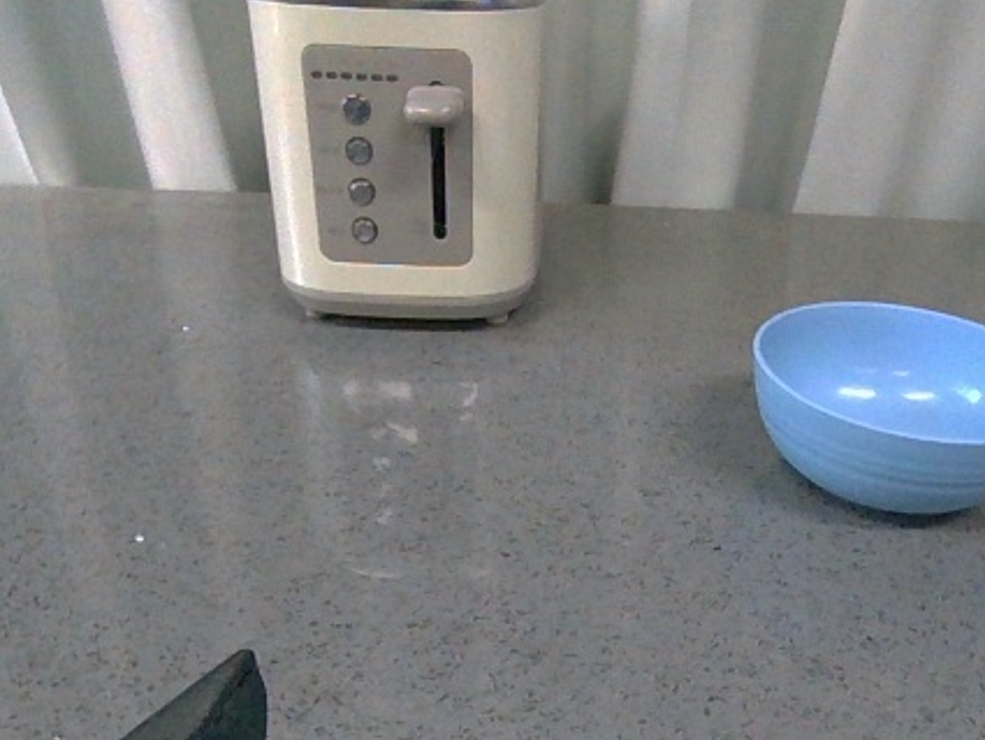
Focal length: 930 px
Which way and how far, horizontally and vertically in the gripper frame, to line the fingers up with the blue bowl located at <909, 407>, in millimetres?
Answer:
162 to the right, 117 down
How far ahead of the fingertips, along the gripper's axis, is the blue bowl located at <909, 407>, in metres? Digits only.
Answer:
0.327
